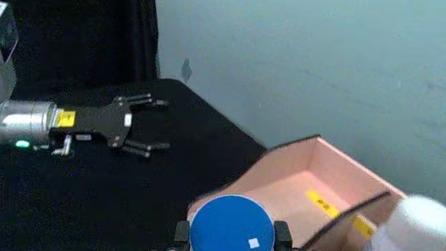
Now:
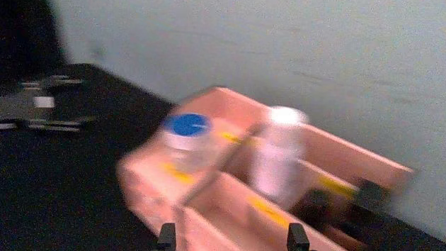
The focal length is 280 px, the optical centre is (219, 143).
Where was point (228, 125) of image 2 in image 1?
[317, 182]
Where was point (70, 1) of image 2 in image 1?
[172, 20]
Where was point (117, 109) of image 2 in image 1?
[194, 132]
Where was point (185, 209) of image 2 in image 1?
out of view
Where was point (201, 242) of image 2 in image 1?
out of view
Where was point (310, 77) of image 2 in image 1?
[442, 148]
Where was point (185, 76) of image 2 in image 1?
[272, 112]
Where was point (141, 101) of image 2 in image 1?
[220, 128]
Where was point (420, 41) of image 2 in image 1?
out of view
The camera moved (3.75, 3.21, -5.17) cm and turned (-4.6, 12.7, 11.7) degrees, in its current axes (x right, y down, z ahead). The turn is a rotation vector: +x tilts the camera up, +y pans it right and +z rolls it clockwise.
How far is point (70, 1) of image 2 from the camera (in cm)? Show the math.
Same point in image 1: (172, 20)
Lens distortion: small
Without the rotation = (172, 20) rotated by (4.6, -12.7, -11.7) degrees = (71, 2)
Shift in x = 71 - 70 = 1 px, too small to triangulate
Depth ~ 78.1 cm
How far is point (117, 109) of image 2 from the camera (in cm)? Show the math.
Same point in image 1: (194, 132)
Lens distortion: small
Without the rotation = (194, 132) rotated by (4.6, -12.7, -11.7) degrees = (125, 121)
Shift in y = 121 - 109 = 12 px
Pixels from centre = 121 - 143 = -22 px
Depth = (focal length * move down - pixels from centre * move ahead) / shift = (280 * 3.21 - (-22) * (-5.17)) / 12 = (898.8 - 113.74) / 12 = 785.06 / 12 = 65.4 cm
